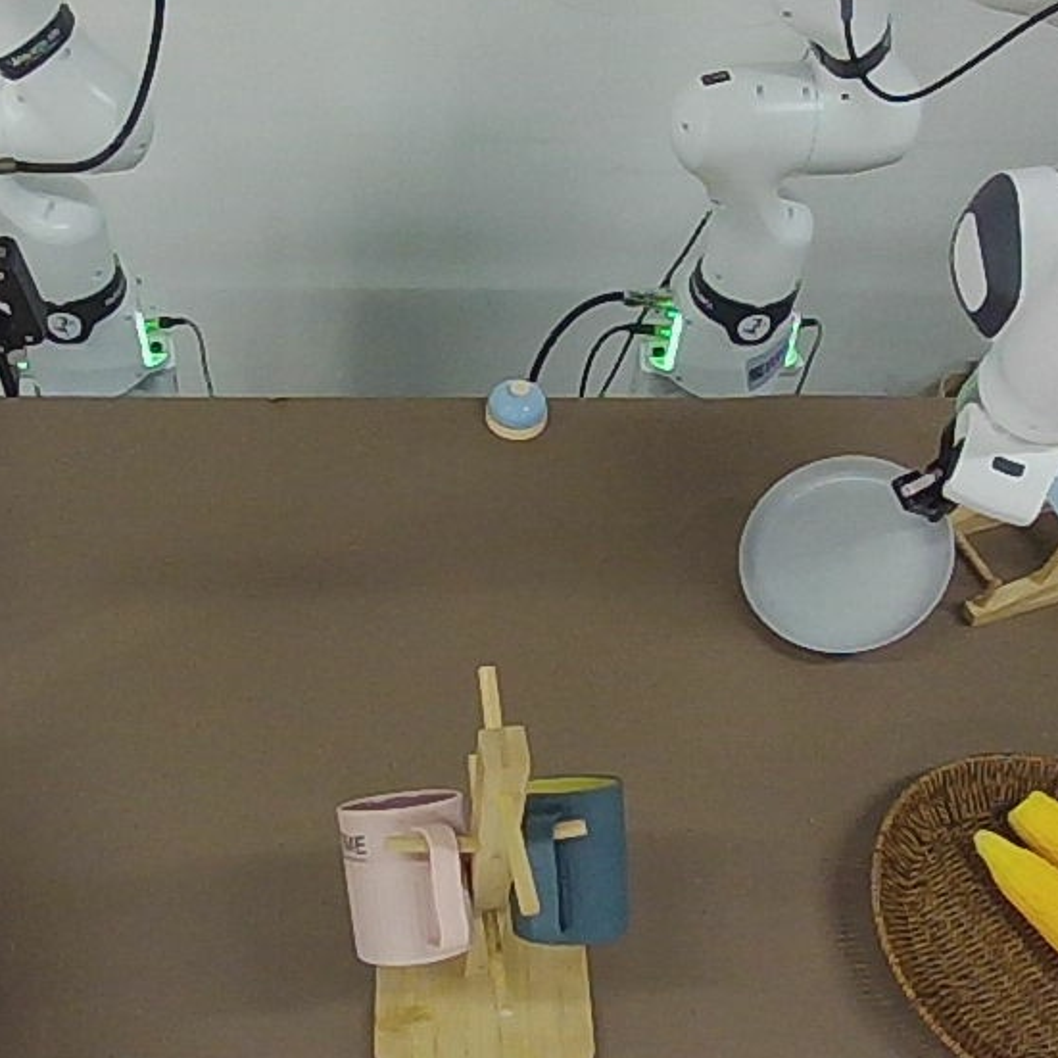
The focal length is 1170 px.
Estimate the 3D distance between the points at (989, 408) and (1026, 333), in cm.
7.6
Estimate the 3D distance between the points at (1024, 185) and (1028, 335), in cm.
10.3
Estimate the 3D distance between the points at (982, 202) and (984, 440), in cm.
16.3
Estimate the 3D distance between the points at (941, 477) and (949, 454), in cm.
3.0
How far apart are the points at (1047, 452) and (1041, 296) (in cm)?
13.1
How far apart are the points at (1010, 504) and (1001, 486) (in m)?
0.014
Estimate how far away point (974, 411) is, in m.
0.847
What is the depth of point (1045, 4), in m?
0.818
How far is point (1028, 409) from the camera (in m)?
0.804
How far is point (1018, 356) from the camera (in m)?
0.779
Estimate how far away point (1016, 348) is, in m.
0.781
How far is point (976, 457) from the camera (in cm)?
84.4
